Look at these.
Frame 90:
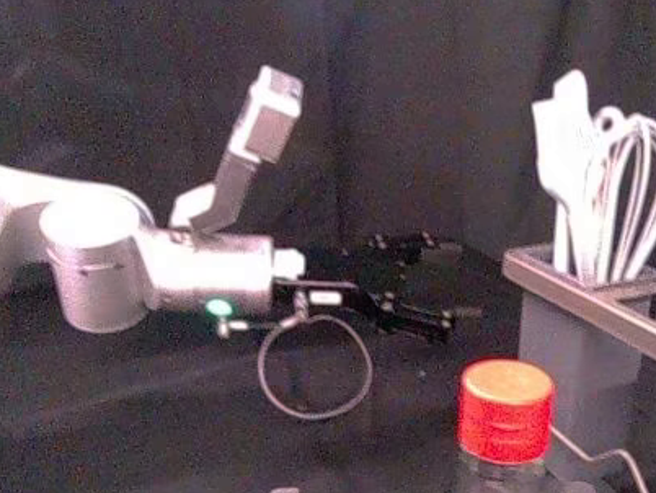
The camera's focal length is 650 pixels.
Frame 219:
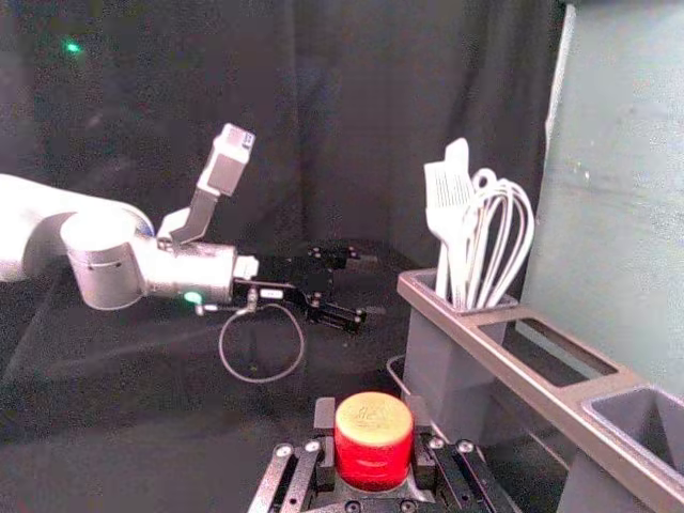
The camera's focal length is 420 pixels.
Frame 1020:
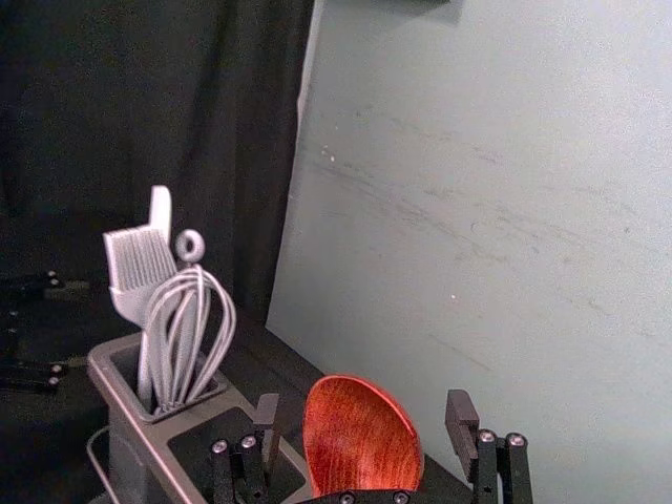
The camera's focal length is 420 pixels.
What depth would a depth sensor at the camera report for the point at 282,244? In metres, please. 0.961
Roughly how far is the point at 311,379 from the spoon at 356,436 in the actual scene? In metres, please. 0.372
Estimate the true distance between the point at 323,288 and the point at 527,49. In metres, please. 0.575
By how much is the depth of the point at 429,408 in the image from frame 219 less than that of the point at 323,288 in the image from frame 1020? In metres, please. 0.608
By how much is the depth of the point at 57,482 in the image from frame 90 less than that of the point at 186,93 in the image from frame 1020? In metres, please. 0.318
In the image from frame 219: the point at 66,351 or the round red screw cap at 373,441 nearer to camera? round red screw cap at 373,441
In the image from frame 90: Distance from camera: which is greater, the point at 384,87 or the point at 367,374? point at 384,87
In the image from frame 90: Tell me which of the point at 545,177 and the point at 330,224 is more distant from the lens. point at 330,224
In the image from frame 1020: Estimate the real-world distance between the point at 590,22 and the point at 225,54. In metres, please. 0.584
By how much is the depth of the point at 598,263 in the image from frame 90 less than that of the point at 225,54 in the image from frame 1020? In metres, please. 0.435
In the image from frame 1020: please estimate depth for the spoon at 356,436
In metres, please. 0.157
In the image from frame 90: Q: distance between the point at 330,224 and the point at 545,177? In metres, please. 0.598
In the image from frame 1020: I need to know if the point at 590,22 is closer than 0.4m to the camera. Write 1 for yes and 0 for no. 0
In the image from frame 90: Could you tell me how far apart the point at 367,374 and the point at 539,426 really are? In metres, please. 0.350
